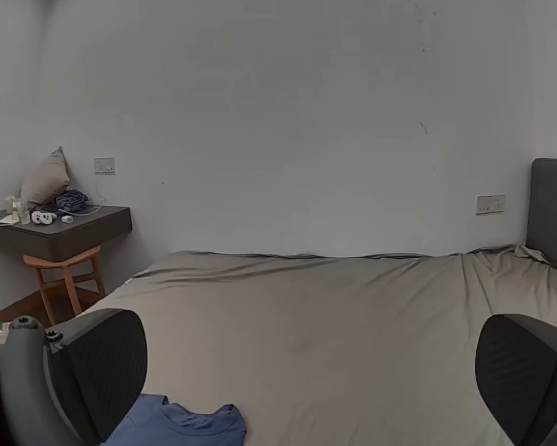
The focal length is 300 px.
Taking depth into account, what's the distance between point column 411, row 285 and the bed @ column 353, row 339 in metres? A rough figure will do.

0.4 m

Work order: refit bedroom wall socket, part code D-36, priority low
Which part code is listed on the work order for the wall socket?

The part code listed is D-36.

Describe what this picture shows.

A bed with a plain beige sheet stands against a bare pale wall, with a blue garment at its near edge, a dark desk and wooden stool to the left, and two dark gripper fingers in the foreground.

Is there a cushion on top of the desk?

Yes, there is.

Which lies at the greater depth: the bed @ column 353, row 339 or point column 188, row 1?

point column 188, row 1

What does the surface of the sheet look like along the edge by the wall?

Wrinkled and creased

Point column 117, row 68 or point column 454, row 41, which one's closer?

point column 454, row 41

